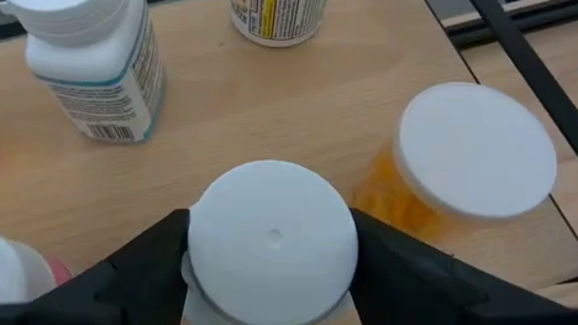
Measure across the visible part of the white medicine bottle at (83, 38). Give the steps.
Real size ≈ 4.6 cm
Edges: (29, 66), (146, 7)
Size in the image = √((146 − 29)² + (66 − 7)²) = 131 px
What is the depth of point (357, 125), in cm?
19.5
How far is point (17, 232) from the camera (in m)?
0.177
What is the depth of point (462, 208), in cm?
11.0
